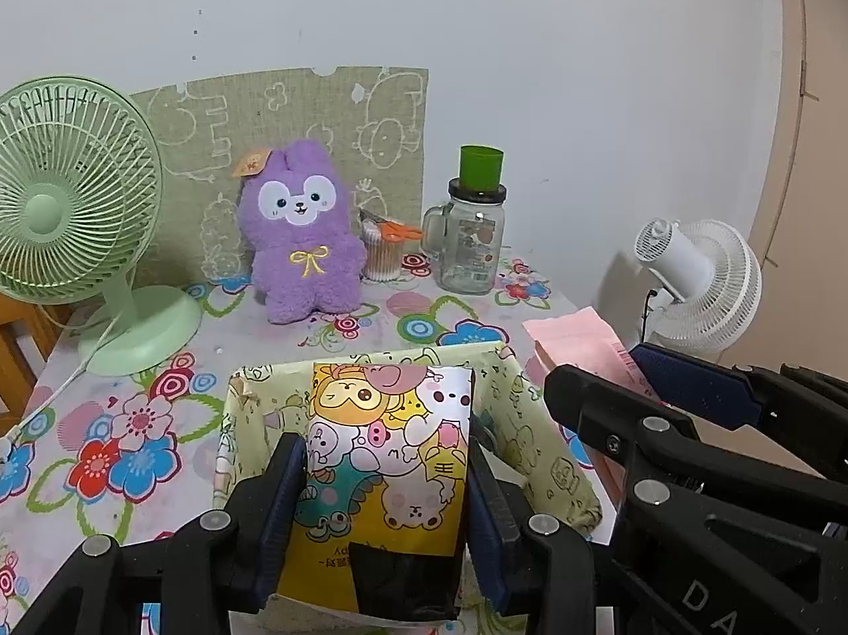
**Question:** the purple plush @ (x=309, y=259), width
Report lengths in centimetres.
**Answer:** About 12 cm

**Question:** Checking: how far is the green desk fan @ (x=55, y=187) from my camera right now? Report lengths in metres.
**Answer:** About 0.23 m

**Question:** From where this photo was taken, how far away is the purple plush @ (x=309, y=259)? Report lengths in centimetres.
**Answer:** About 44 cm

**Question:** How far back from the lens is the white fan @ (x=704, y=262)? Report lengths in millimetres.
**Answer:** About 563 mm

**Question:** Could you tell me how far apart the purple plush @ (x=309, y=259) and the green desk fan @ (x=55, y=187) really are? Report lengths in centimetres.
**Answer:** About 28 cm

